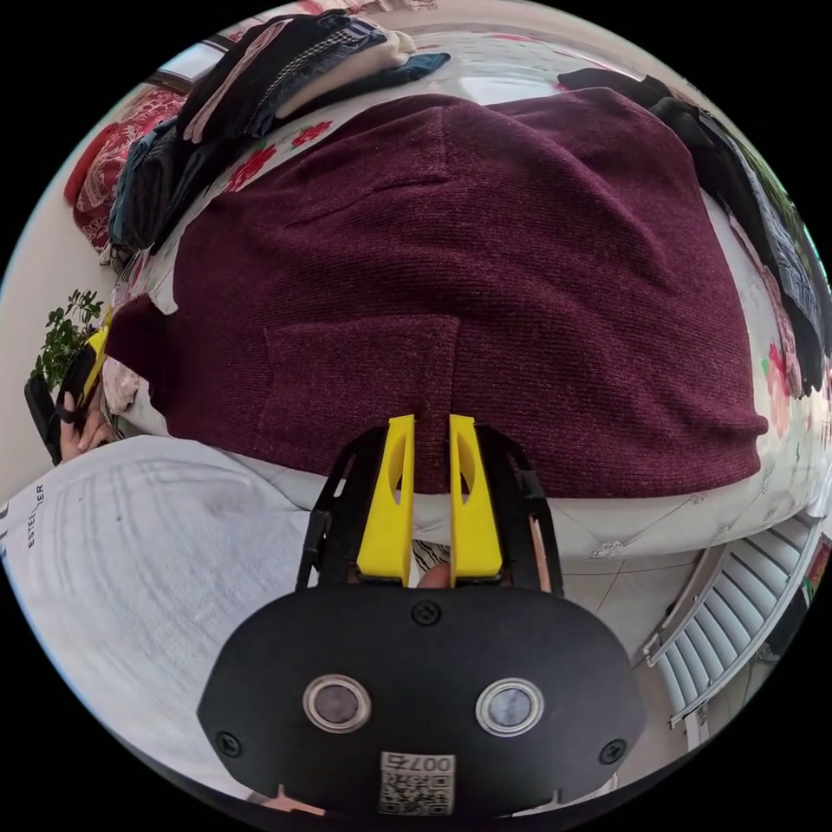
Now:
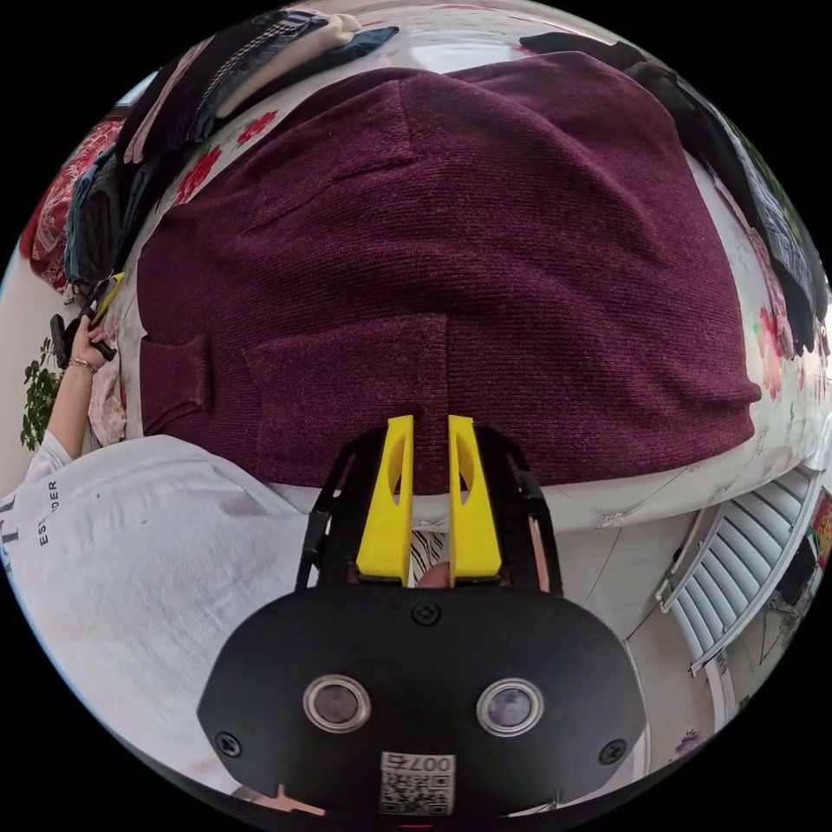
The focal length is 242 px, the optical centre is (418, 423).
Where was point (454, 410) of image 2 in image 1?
[456, 409]
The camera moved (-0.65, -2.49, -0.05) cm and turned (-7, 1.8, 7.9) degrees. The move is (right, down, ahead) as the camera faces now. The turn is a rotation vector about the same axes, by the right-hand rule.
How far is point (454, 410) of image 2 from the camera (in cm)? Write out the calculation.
In image 1: (456, 409)
Lens distortion: small
Corrected for the turn = (456, 409) rotated by (7, -1.8, -7.9) degrees = (444, 375)
Disparity in y = 375 − 410 = -35 px
Pixels from centre = 375 − 423 = -48 px
Depth = (focal length × move down − pixels from centre × move ahead) / disparity = (242 × (-2.49) − (-48) × (-0.05)) / (-35) = (-602.58 − 2.4) / (-35) = -604.98 / (-35) = 17.3 cm
